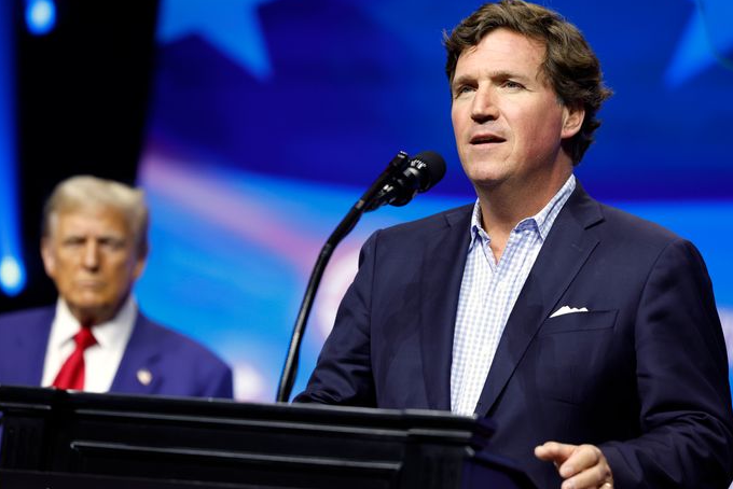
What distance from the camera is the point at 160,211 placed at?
9.35 meters

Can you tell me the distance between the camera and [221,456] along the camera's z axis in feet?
11.4

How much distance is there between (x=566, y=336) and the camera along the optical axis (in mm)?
4524

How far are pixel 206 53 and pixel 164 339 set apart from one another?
126 centimetres

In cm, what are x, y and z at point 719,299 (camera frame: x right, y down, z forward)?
(115, 18, 715)

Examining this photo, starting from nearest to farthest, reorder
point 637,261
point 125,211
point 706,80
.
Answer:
point 637,261 < point 706,80 < point 125,211

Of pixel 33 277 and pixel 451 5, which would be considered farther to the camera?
pixel 33 277

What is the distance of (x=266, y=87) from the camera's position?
29.7 ft

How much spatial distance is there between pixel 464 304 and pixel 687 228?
8.40ft

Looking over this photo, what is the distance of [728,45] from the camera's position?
747cm

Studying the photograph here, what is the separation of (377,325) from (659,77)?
9.67 ft

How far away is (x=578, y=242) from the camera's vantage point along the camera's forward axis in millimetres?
4860

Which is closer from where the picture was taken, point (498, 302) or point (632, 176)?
point (498, 302)

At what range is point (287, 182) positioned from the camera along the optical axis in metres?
8.81

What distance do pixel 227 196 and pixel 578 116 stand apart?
3.78m

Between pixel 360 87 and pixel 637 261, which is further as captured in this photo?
pixel 360 87

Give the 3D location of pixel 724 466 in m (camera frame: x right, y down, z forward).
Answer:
(0.70, 0.43, 4.28)

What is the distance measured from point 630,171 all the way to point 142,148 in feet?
9.08

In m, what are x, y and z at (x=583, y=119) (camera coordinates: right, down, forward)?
(0.54, -0.31, 5.48)

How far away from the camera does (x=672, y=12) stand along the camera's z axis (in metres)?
7.72

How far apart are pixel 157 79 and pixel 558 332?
5.27m

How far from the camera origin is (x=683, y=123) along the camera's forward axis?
7.60 m

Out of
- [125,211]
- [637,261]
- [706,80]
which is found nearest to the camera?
[637,261]
